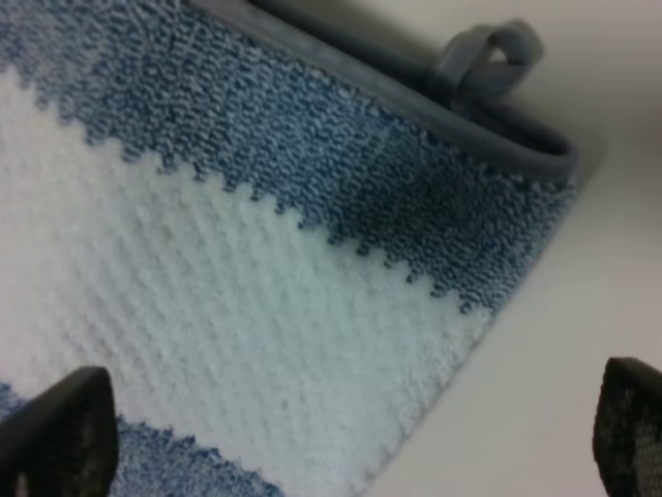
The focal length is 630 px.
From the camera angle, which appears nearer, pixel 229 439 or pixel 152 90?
pixel 152 90

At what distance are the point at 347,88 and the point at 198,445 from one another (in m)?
0.127

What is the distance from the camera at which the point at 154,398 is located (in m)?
0.200

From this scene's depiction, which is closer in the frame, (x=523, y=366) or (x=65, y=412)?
(x=65, y=412)

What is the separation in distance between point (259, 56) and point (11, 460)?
9.9cm

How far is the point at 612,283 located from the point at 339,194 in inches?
3.53

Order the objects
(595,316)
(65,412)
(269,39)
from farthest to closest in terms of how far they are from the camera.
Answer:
(595,316) > (269,39) > (65,412)

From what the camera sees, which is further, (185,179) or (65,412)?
(185,179)

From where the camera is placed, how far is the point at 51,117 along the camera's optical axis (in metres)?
0.159

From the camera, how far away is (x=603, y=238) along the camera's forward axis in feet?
0.609

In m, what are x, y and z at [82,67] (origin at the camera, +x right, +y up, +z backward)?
(-0.060, 0.043, -0.152)

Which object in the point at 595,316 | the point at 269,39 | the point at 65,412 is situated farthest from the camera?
the point at 595,316

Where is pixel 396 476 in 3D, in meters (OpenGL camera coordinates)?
(0.023, -0.082, -0.229)

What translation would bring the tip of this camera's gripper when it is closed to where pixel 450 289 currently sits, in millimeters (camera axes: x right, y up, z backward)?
(30, 19, -54)

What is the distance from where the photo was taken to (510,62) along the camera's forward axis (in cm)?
16.5

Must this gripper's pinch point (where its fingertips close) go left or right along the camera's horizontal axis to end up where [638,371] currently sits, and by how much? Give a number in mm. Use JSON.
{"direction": "right", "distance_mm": 51}

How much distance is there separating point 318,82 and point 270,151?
23 mm

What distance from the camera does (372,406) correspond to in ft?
0.636

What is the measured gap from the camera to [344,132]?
0.519ft

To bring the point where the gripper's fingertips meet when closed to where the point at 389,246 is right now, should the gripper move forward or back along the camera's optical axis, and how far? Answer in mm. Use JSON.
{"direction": "forward", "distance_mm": 53}

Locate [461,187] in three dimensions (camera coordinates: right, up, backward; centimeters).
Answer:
(3.3, 1.6, -16.0)

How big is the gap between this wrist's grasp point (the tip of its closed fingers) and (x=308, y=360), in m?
0.071

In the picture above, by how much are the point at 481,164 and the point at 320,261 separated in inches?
2.02

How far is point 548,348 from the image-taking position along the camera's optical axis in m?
0.203

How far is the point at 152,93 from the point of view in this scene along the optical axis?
0.153 m

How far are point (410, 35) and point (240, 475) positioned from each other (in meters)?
0.149

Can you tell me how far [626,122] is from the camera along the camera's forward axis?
17.2cm
